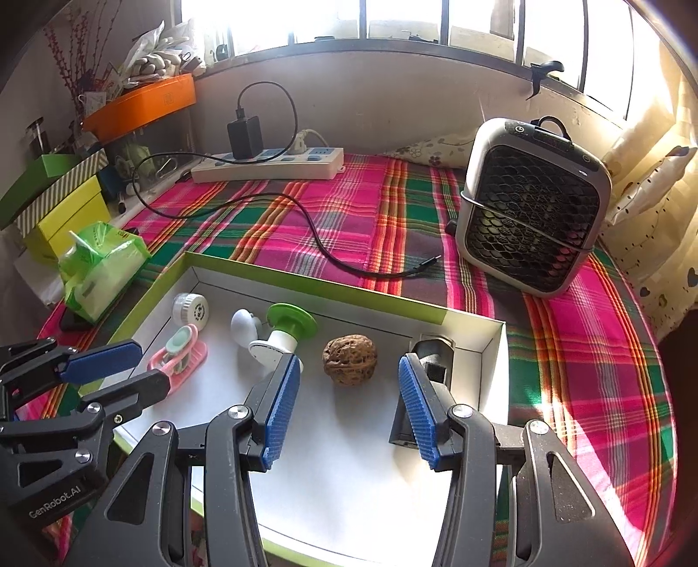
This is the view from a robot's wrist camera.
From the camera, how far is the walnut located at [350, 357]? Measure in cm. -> approximately 13.6 centimeters
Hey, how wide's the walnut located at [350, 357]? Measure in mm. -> approximately 29 millimeters
